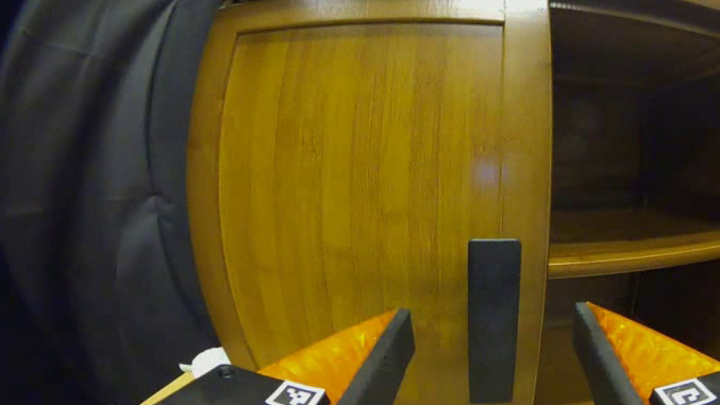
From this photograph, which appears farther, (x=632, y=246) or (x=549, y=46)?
(x=632, y=246)

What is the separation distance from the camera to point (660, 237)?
22.7cm

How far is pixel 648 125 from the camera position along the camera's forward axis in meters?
0.402

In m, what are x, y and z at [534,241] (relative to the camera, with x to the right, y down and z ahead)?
(0.113, 0.033, 0.203)

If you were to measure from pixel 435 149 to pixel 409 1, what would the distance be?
120 millimetres

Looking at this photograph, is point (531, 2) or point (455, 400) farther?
point (455, 400)

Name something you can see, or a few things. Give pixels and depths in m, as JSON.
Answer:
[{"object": "shelf", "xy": [656, 249], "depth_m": 0.200}]

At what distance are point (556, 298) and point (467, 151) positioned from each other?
1.610ft

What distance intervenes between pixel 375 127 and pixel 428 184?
0.055 m

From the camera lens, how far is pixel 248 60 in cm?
23.7

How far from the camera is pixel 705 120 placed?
24.9cm

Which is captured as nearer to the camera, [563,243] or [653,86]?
[563,243]

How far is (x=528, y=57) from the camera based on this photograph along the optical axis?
182 millimetres

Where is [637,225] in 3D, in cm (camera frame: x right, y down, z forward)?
(30.9, 4.3, 29.4)

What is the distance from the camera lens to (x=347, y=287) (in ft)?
0.801

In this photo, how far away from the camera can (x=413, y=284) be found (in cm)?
23.1

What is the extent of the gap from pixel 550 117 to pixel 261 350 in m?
0.325

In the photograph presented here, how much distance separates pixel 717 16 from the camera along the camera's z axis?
0.114 meters
